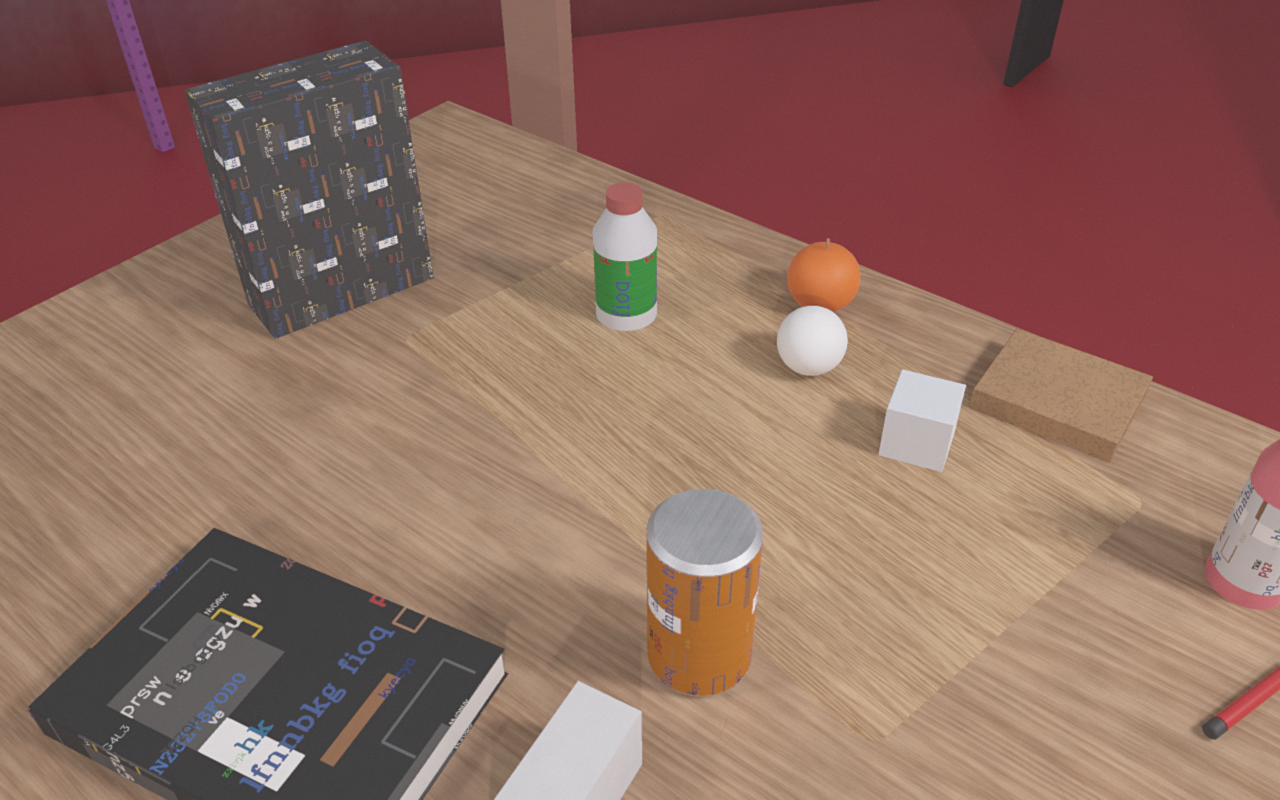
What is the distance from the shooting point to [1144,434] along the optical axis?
2.823 ft

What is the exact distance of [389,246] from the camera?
3.208ft

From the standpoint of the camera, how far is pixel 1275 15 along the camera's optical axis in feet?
12.43

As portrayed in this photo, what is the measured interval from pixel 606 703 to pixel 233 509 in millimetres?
347

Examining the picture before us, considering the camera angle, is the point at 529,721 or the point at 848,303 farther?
the point at 848,303

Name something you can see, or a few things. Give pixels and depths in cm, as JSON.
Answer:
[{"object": "box", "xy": [1061, 394], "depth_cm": 86.4}]

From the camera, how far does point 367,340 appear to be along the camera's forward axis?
95.8 cm

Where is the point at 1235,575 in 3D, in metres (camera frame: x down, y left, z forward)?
(0.114, -0.388, 0.725)

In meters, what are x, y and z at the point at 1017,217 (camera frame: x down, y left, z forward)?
(-0.465, -0.963, 2.838)

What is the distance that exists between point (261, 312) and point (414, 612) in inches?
14.93

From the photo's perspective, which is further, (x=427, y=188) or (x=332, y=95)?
(x=427, y=188)

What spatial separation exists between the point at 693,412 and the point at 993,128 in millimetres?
2632

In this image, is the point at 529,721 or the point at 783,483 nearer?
the point at 529,721

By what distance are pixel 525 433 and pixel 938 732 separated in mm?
377

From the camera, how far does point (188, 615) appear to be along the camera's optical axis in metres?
0.70

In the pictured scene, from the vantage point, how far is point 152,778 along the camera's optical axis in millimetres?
624

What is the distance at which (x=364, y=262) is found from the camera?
3.186 ft

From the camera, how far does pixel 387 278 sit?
0.99 meters
